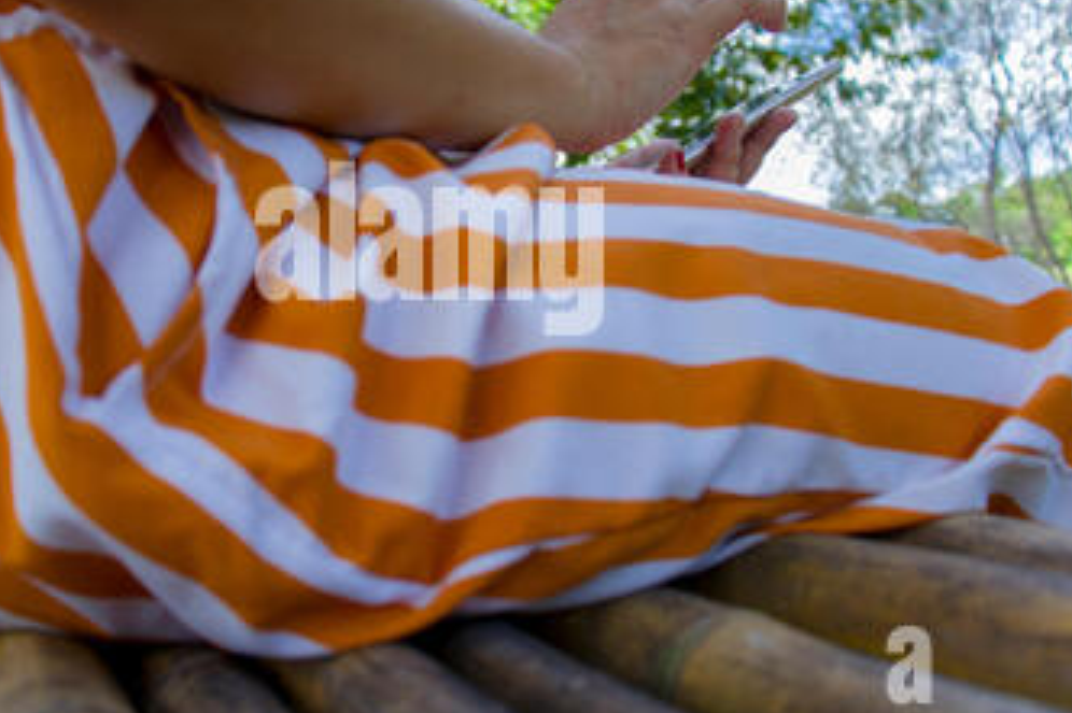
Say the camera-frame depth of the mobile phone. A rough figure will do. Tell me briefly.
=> About 114 cm from the camera.
